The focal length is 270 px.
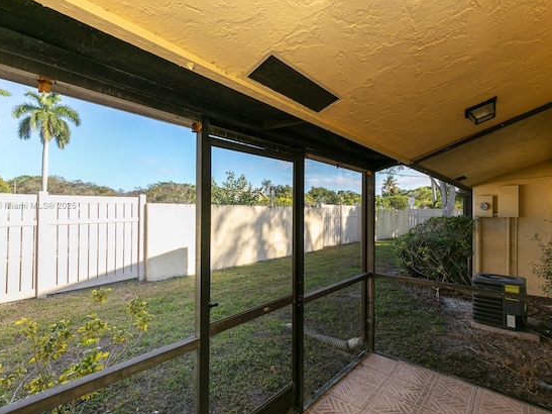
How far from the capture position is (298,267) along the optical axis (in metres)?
2.24

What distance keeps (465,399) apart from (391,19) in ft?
10.0

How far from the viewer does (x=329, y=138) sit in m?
2.29

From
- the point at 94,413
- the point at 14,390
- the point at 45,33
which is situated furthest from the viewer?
the point at 94,413

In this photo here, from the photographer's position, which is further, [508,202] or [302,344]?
[508,202]

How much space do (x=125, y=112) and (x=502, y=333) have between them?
495 centimetres

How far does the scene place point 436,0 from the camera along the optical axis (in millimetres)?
891

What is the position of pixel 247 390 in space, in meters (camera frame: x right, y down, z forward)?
(-0.20, 1.30, 1.91)

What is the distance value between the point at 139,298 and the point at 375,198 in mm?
2693

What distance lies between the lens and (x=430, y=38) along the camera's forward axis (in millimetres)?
1063

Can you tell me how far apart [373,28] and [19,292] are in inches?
78.1

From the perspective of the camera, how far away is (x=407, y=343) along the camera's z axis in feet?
11.0

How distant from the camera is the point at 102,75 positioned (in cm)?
107

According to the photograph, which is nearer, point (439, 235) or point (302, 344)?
point (302, 344)

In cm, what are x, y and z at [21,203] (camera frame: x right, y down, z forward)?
(-111, -2, 115)

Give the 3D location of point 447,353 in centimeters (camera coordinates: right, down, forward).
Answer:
(199, 171, 320)

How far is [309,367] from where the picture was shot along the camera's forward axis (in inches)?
99.3

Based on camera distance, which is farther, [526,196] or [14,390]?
[526,196]

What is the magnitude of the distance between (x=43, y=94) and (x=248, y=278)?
4.84ft

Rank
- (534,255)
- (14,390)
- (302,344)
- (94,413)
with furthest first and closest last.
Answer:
(534,255) > (302,344) > (94,413) > (14,390)

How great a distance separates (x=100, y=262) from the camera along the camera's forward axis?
161 cm

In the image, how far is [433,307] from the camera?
15.1ft

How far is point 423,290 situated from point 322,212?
382 centimetres
